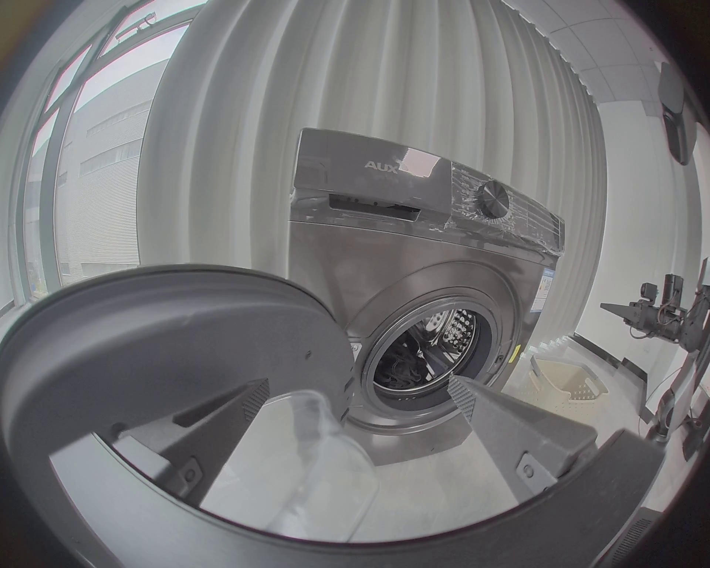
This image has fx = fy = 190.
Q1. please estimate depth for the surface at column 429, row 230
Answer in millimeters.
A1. 251 mm

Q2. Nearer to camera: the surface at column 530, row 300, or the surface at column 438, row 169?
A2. the surface at column 438, row 169

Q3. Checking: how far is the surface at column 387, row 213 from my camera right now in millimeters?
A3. 237 mm

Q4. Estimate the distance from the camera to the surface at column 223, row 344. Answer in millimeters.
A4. 77 mm

